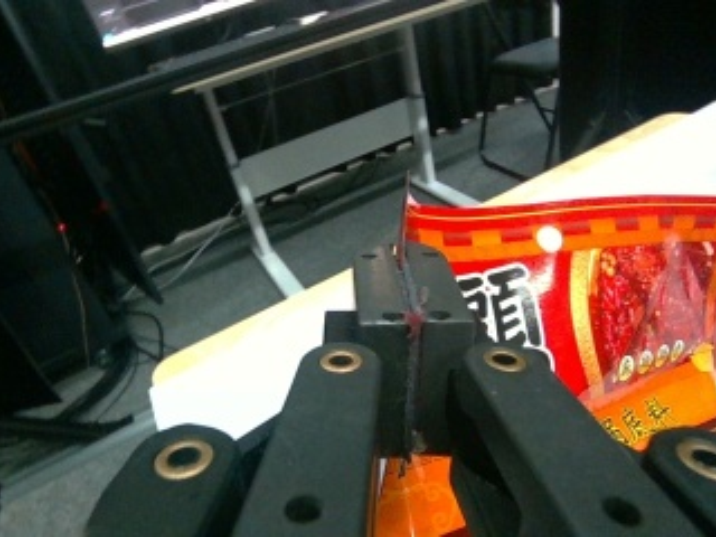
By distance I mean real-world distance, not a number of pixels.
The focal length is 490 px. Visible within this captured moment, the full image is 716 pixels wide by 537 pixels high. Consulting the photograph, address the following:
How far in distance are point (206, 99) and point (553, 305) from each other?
1.575 metres

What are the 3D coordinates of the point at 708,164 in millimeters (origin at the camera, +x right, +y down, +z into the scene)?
(387, -115, 541)

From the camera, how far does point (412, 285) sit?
9.3 cm

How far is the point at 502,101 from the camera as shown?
2644 millimetres

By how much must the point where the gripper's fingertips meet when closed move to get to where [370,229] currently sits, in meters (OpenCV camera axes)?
(0.039, -0.161, 1.794)

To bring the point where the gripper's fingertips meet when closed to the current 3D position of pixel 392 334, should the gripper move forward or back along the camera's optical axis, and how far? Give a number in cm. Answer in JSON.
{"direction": "back", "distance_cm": 3.2}

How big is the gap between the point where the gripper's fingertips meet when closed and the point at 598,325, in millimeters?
85

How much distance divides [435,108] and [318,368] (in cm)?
252.1

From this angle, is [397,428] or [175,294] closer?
[397,428]

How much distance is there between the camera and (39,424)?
3.799ft

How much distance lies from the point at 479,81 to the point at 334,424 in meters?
2.672

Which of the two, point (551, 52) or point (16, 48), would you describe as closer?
point (16, 48)

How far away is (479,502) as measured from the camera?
74 millimetres

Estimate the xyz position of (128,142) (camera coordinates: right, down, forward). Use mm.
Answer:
(-886, -488, 1856)

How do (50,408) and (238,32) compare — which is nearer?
(50,408)

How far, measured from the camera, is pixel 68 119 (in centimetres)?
91.7

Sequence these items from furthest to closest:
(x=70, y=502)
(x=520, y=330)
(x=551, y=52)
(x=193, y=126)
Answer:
(x=193, y=126), (x=551, y=52), (x=70, y=502), (x=520, y=330)

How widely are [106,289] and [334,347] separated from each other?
1762 millimetres

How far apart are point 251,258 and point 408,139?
41.87 inches

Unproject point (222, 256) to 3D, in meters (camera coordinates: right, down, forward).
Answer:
(-0.548, -0.050, 1.959)

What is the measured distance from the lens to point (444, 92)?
2.405 metres

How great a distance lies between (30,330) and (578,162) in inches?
50.50

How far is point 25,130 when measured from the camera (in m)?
0.890

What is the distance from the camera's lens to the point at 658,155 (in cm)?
58.2

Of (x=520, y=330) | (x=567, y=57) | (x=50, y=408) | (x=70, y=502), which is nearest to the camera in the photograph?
(x=520, y=330)

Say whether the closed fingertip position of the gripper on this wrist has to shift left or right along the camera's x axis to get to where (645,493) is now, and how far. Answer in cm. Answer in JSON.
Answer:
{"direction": "right", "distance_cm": 2.2}

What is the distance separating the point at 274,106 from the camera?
1899 millimetres
